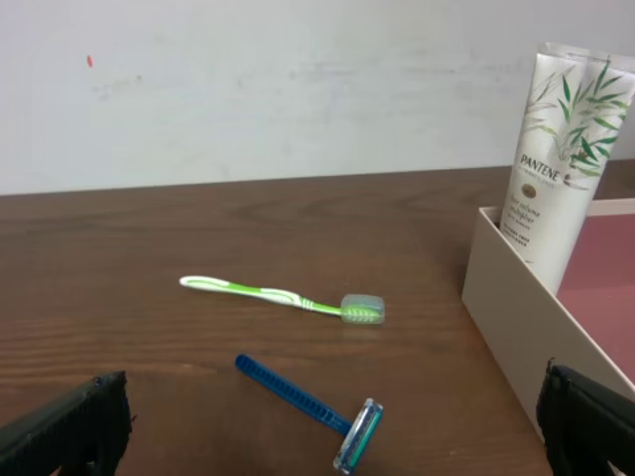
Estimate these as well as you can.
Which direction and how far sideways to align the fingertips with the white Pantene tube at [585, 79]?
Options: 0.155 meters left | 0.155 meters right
0.155 meters right
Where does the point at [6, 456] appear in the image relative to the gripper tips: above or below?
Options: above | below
below
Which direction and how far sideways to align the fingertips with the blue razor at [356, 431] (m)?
0.019 meters right
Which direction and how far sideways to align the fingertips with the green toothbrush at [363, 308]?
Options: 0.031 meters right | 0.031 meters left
0.031 meters right
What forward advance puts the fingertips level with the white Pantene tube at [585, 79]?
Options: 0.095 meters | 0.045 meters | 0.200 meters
0.200 meters
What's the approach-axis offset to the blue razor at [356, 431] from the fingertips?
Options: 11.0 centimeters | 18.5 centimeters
11.0 centimeters
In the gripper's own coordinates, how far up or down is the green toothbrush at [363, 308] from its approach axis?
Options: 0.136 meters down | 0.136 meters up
0.136 meters down
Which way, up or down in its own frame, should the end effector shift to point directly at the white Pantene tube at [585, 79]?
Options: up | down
up
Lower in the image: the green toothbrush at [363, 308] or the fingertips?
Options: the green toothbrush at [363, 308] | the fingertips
the fingertips
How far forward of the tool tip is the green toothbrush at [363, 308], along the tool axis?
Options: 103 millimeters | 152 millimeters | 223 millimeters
223 millimeters
